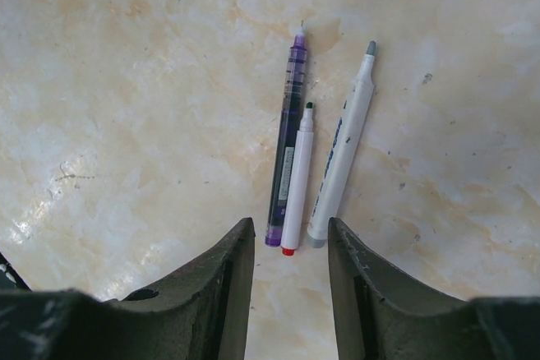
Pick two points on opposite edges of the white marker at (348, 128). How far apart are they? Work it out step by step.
Actual size ≈ 11.0 cm
Endpoints: (314, 246), (374, 43)
Size in pixels = √((374 - 314)² + (246 - 43)²) = 212 px
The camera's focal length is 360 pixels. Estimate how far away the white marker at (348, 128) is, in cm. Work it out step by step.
Depth = focal length × actual size / size in pixels = 360 × 11.0 / 212 = 18.7 cm
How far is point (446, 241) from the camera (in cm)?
19.0
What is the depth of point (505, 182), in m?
0.178
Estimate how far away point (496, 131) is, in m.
0.175
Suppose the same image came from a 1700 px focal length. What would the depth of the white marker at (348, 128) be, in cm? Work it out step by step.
Depth = focal length × actual size / size in pixels = 1700 × 11.0 / 212 = 88.2 cm
